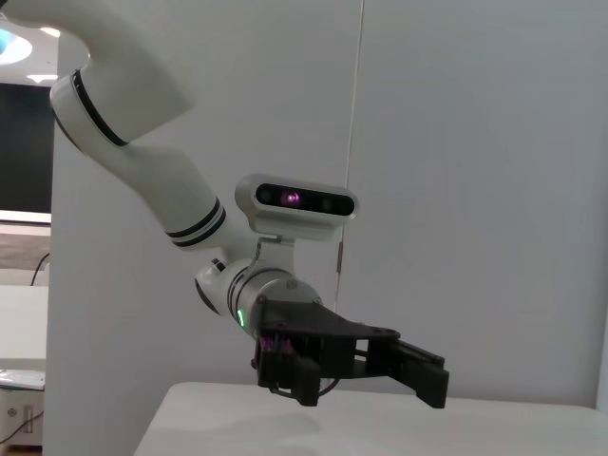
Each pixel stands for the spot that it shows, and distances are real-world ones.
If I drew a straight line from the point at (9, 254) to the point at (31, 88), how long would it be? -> As the crow flies, the point at (9, 254) to the point at (31, 88) is 172.5 cm.
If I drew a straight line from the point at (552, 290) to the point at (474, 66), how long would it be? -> As the crow flies, the point at (552, 290) to the point at (474, 66) is 32.6 cm.
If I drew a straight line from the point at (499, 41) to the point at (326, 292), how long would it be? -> As the crow flies, the point at (499, 41) to the point at (326, 292) is 40.5 cm.
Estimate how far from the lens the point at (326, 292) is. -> The photo places the point at (326, 292) at a depth of 78.5 cm.
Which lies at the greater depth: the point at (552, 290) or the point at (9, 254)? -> Measured from the camera, the farther of the point at (552, 290) and the point at (9, 254) is the point at (9, 254).
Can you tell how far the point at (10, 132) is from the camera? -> Seen from the camera, the point at (10, 132) lies at a depth of 506.3 cm.
